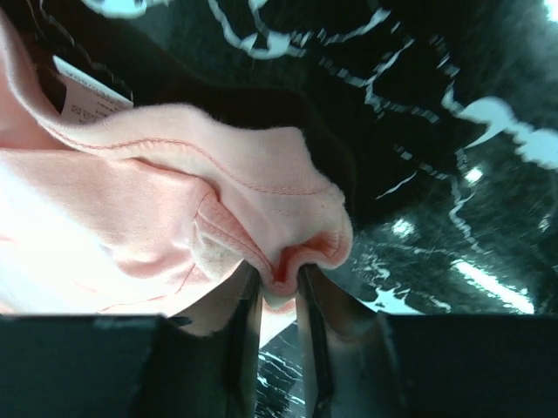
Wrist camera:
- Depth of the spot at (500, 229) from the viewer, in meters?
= 0.103
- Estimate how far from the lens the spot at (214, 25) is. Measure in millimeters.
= 91
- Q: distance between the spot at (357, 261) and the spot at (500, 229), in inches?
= 2.1
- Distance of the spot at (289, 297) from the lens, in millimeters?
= 137
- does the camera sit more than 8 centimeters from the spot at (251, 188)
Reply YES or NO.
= YES.
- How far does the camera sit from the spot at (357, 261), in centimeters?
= 13.9
